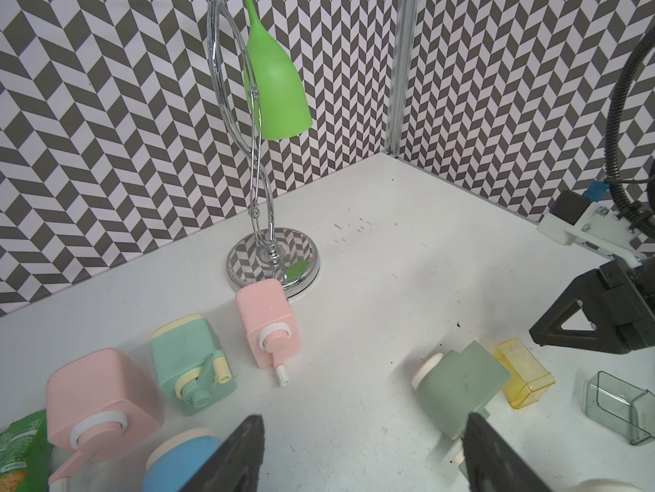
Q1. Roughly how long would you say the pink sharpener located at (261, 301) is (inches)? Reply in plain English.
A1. Around 4.5 in long.

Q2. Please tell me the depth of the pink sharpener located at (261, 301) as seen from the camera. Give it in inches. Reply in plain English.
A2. 12.2 in.

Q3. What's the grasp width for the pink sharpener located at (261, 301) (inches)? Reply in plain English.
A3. About 2.1 in across.

